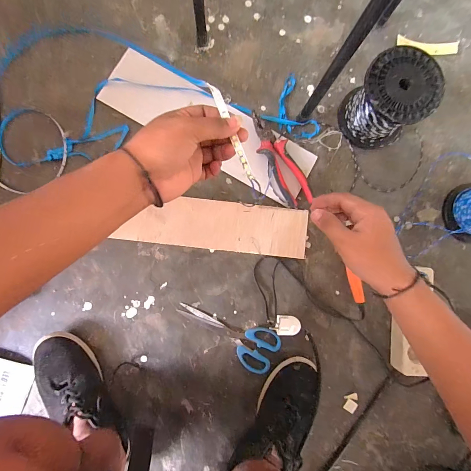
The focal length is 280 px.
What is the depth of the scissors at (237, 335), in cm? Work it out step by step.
Edge pixels: (177, 311), (281, 346)
True size parallel to the image plane: about 20.9 cm
Apparent size = sqrt((281 - 177)^2 + (346 - 311)^2) = 110 px
Distance = focal length * true size / apparent size = 280 * 20.9 / 110 = 53.2 cm
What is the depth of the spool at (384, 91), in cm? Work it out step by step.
Edge pixels: (340, 131), (436, 61)
True size parallel to the image plane: about 21.6 cm
Apparent size = sqrt((436 - 340)^2 + (131 - 61)^2) = 119 px
Distance = focal length * true size / apparent size = 280 * 21.6 / 119 = 50.8 cm
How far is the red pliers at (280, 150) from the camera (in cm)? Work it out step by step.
Edge pixels: (252, 111), (297, 203)
True size parallel to the image plane: about 19.8 cm
Apparent size = sqrt((297 - 252)^2 + (203 - 111)^2) = 102 px
Distance = focal length * true size / apparent size = 280 * 19.8 / 102 = 54.4 cm
